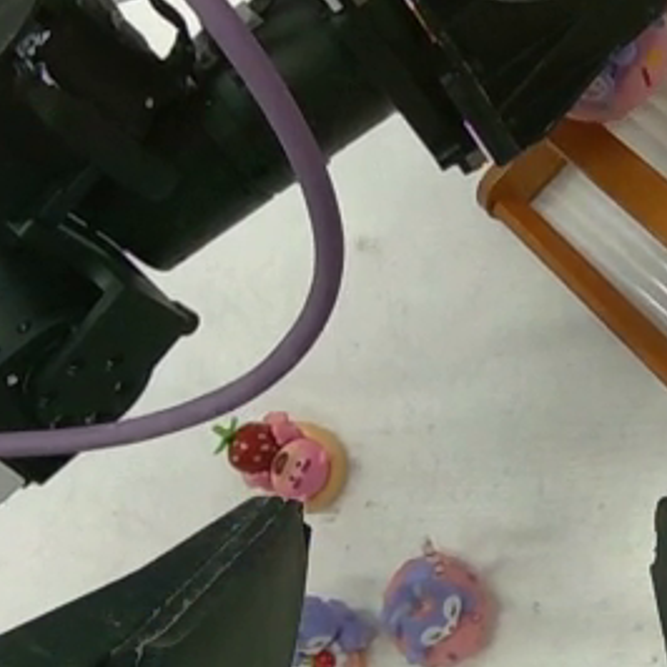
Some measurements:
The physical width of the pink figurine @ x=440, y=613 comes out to 5.3 cm.
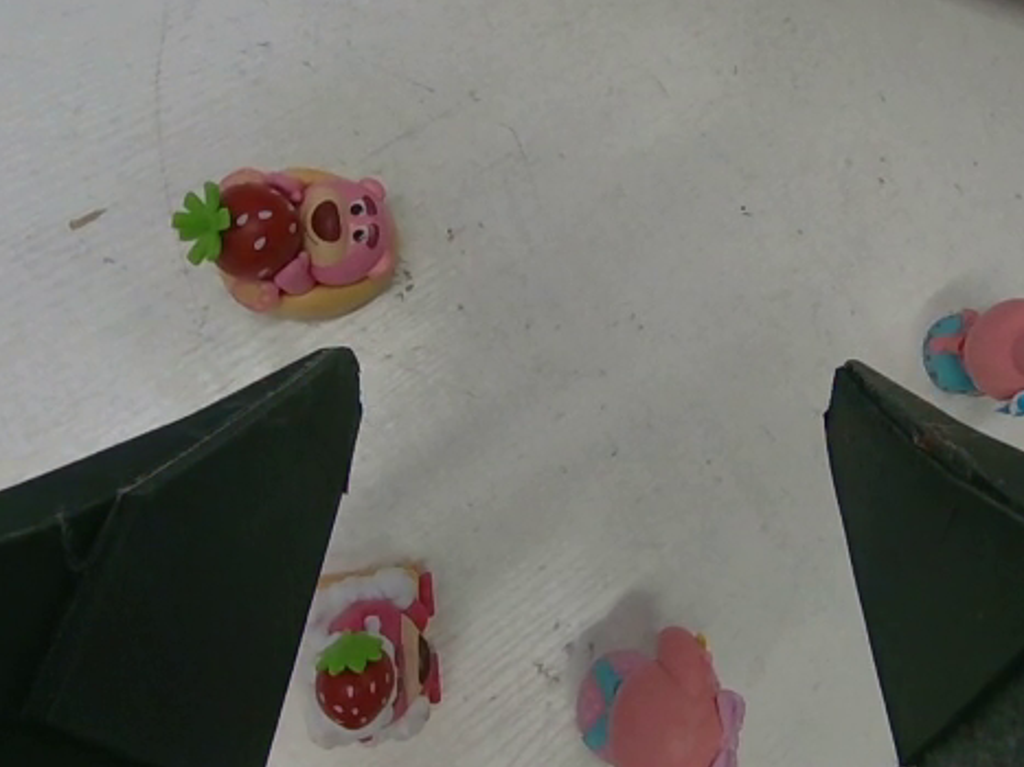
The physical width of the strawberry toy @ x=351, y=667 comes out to 2.0 cm.
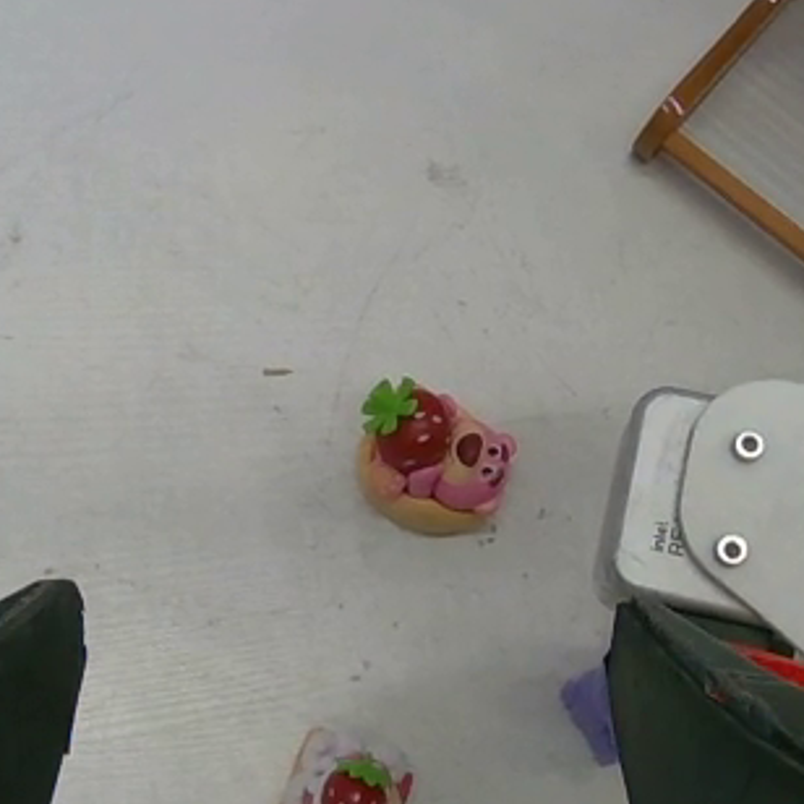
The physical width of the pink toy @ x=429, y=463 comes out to 5.9 cm.
